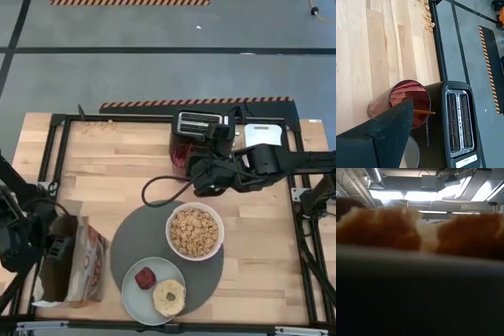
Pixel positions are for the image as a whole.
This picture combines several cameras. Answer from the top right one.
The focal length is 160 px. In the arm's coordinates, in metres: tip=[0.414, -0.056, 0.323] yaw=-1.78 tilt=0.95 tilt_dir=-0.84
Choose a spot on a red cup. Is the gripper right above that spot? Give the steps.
Red cup: at (411, 88)
Spot straight below the gripper: (353, 127)
Gap right in the picture ~ 0.065 m
Gap up in the picture ~ 0.072 m
Picture right, in the arm's axes = (cos(yaw), sin(yaw)) = (cos(-1.78), sin(-1.78)) = (-0.208, -0.978)
Picture up, in the arm's axes = (-sin(yaw), cos(yaw)) = (0.978, -0.208)
Move = gap right * picture right + gap up * picture up = 0.065 * (-0.208, -0.978) + 0.072 * (0.978, -0.208) = (0.057, -0.079) m
New position = tip + move = (0.414, -0.056) + (0.057, -0.079) = (0.471, -0.135) m
Distance to move = sqrt(0.057**2 + (-0.079)**2) = 0.097 m
Lined up (within 0.02 m)? 0.097 >= 0.02, so no
